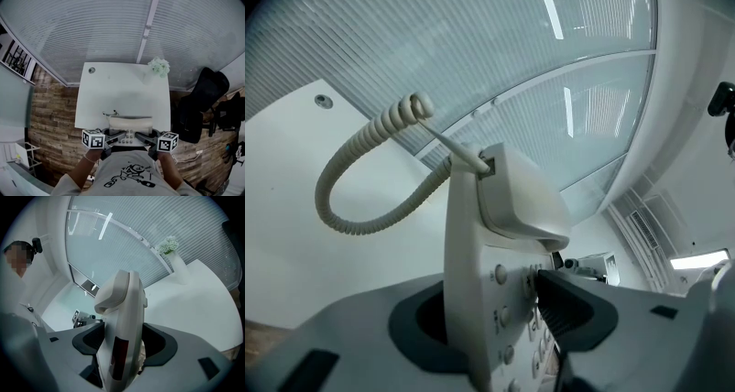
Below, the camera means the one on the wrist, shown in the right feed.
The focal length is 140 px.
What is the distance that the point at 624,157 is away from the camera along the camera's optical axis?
1.108 meters

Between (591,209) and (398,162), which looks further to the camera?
(591,209)

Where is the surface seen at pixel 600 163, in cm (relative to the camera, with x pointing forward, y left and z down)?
(109.1, -106.8, -34.2)

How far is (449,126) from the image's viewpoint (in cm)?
52.2

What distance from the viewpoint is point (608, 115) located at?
25.77 inches

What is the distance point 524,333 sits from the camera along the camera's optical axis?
6.1 centimetres

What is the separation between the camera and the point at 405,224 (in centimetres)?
35.0

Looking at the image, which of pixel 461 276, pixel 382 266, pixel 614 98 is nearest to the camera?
pixel 461 276

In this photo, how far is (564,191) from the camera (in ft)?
4.249

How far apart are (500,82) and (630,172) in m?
2.330

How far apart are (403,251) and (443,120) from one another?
472mm

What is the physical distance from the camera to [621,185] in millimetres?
1784

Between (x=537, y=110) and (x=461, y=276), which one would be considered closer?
(x=461, y=276)

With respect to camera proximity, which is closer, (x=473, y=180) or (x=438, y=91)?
(x=473, y=180)

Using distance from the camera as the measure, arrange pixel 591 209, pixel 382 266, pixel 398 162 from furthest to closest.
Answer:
1. pixel 591 209
2. pixel 398 162
3. pixel 382 266

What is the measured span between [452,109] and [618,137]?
128.7 centimetres

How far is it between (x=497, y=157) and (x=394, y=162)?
1.583ft

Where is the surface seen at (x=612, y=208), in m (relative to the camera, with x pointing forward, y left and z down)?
(2.447, -2.768, 0.237)

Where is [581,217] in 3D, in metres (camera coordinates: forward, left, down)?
(2.479, -1.902, 0.429)

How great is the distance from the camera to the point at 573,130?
2.337 feet

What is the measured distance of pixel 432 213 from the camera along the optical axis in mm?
475

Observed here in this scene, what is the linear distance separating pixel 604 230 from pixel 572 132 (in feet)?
10.335

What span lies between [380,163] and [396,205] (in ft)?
0.462
